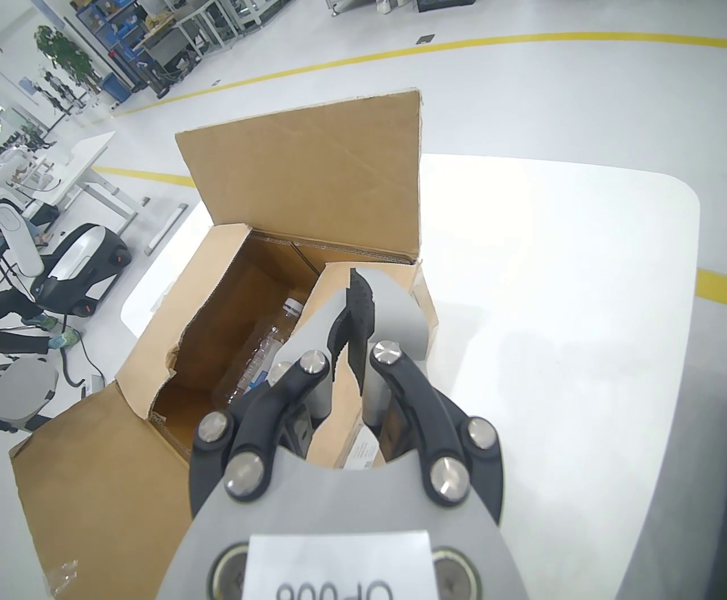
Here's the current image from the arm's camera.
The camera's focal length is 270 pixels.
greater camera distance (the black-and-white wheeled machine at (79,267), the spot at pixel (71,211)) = spot at pixel (71,211)
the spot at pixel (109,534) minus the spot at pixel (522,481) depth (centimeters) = -8
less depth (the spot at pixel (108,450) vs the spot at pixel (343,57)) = spot at pixel (108,450)
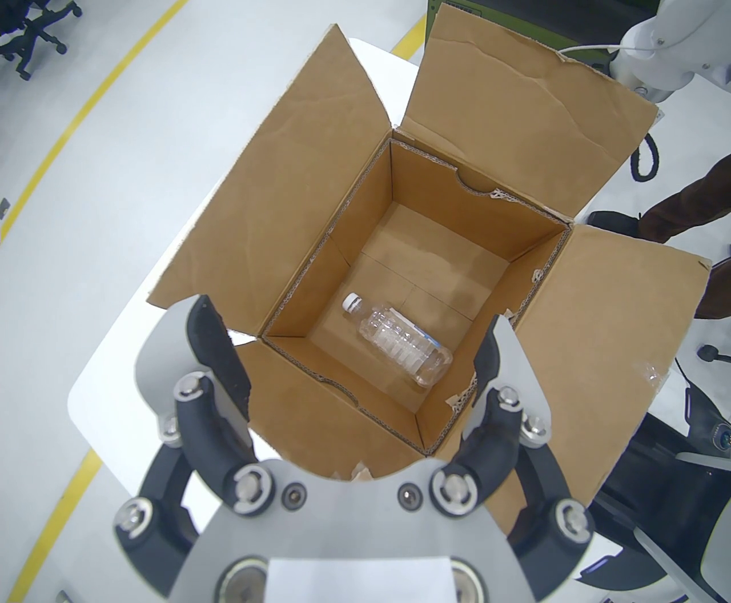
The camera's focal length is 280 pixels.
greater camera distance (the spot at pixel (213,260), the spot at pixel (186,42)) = spot at pixel (186,42)
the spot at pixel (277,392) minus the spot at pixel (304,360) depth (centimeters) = -9
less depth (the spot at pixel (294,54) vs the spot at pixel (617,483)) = spot at pixel (617,483)
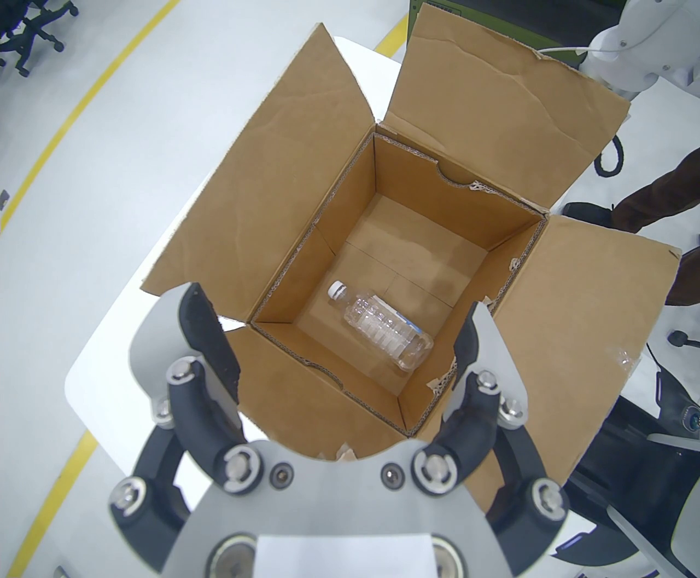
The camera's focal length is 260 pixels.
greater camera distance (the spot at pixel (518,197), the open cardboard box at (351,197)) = open cardboard box at (351,197)
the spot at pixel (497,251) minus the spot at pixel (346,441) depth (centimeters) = 17
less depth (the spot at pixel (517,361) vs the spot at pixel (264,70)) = spot at pixel (517,361)
